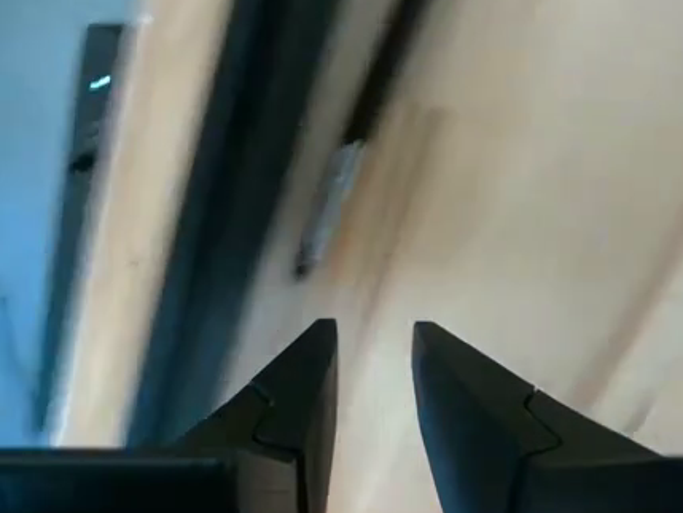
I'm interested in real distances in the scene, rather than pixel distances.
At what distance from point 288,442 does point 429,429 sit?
0.04m

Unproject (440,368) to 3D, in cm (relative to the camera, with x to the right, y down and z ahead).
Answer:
(1.6, 1.9, 8.6)

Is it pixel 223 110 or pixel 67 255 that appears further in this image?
pixel 67 255

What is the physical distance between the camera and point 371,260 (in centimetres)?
12.3

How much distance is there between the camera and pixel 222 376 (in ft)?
0.44

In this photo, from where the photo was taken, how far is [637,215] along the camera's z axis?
11.5 cm

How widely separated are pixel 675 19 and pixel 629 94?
0.051 ft

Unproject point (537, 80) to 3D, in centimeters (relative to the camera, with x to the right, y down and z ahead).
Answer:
(4.1, -3.7, 10.9)

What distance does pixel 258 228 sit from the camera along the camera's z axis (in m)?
0.12

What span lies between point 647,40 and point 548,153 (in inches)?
1.11

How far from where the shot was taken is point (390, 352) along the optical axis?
0.13 m

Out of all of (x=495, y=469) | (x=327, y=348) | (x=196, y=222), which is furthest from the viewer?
(x=196, y=222)

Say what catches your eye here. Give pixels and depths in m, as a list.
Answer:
- thin brush (331, 209): 0.121 m

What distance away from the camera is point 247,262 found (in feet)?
0.40

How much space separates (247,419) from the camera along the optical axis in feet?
0.21

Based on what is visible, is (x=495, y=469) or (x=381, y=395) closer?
(x=495, y=469)

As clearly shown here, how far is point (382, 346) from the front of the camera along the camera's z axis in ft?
0.42

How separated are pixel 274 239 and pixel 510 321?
0.06m
